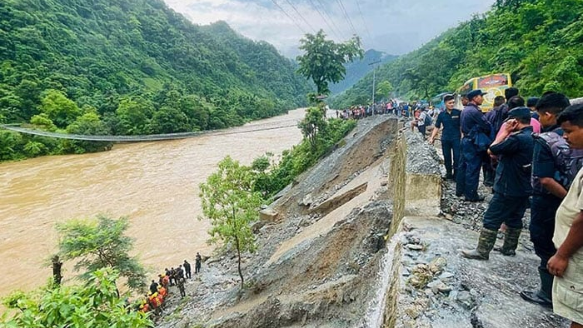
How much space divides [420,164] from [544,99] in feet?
8.41

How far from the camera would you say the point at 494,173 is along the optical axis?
19.3ft

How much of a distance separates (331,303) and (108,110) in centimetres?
5369

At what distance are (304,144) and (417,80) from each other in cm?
2357

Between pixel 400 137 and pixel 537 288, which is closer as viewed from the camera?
pixel 537 288

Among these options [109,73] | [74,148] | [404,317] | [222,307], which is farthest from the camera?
[109,73]

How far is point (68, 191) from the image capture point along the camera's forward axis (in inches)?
980

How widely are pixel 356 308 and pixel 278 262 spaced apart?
14.6 feet

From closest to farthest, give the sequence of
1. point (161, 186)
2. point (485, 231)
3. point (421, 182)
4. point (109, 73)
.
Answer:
point (485, 231) < point (421, 182) < point (161, 186) < point (109, 73)

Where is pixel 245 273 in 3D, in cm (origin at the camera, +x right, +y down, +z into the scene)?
(-176, 422, 1202)

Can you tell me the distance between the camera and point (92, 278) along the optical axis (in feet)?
10.5

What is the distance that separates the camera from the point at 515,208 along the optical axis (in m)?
3.32

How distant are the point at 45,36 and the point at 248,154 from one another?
53.9m

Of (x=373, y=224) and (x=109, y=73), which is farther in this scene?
(x=109, y=73)

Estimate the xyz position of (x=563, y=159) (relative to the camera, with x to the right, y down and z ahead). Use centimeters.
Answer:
(228, -4, 262)

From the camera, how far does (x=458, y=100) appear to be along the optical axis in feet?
57.4

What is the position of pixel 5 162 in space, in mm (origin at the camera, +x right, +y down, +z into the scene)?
(-30122, -144, 32875)

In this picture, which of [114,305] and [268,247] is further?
[268,247]

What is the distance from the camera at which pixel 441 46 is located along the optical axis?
45.0 m

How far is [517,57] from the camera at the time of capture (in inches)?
797

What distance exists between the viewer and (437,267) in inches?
127

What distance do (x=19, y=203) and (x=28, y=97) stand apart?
94.2 ft

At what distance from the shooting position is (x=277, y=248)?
472 inches
